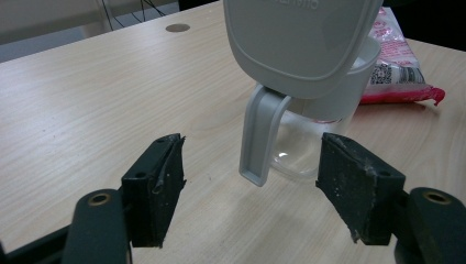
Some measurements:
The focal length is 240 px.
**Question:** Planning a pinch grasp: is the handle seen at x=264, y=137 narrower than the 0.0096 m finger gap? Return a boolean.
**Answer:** False

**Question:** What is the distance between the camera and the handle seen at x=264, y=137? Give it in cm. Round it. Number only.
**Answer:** 15

